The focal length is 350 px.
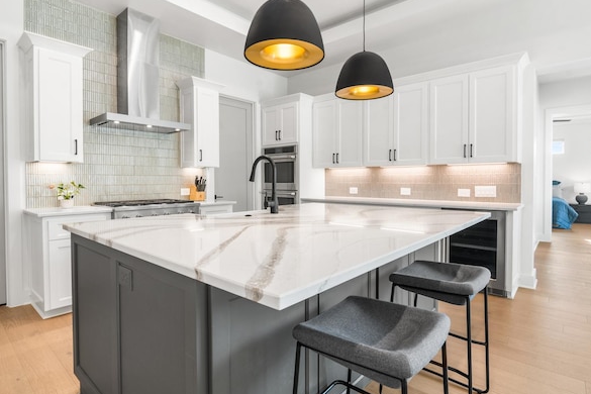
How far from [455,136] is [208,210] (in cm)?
303

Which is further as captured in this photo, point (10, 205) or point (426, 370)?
point (10, 205)

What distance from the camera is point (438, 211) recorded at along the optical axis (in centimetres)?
269

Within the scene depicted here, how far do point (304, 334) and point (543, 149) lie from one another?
22.3 feet

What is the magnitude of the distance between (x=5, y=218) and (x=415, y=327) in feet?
12.2

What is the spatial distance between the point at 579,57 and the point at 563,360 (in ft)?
10.1

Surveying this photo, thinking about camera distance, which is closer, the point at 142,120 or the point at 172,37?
the point at 142,120

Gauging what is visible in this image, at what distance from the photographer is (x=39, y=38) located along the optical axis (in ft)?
9.90

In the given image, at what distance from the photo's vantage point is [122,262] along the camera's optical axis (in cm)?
140

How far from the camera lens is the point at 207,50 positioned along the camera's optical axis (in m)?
4.85

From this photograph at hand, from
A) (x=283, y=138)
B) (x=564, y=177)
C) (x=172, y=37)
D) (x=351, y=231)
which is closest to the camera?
(x=351, y=231)

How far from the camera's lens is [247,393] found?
1.23 metres

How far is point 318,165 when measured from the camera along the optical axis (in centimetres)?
527

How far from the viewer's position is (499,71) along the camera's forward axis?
3638 mm

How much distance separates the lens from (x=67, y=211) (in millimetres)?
2984

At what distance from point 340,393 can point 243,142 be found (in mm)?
4227

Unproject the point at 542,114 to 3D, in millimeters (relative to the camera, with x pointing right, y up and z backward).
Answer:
(4213, 1408, -6031)

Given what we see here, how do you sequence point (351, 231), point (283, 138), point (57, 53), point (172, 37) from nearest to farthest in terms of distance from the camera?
point (351, 231) < point (57, 53) < point (172, 37) < point (283, 138)

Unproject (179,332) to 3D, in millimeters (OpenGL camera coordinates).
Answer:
(-373, -435, -1117)

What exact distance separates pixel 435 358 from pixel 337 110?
3.53 m

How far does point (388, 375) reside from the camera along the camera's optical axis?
983 mm

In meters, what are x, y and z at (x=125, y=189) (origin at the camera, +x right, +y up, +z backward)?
(-1.95, 0.09, -3.99)

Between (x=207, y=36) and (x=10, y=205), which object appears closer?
(x=10, y=205)
